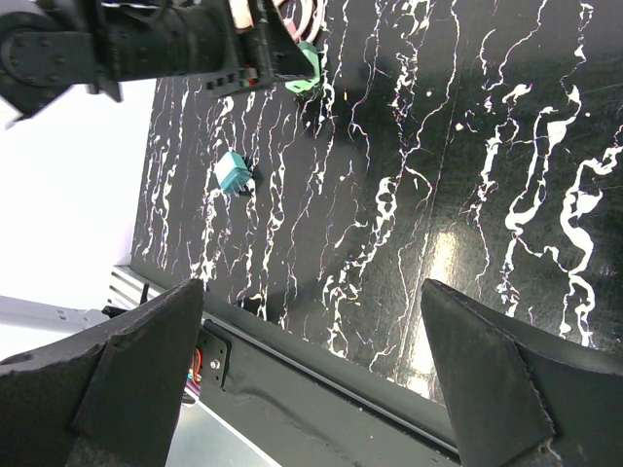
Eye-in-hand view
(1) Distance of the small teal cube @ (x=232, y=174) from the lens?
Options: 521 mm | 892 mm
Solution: 521 mm
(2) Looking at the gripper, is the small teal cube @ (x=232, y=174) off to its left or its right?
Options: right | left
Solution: left
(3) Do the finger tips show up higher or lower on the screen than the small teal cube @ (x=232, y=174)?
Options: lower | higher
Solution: lower
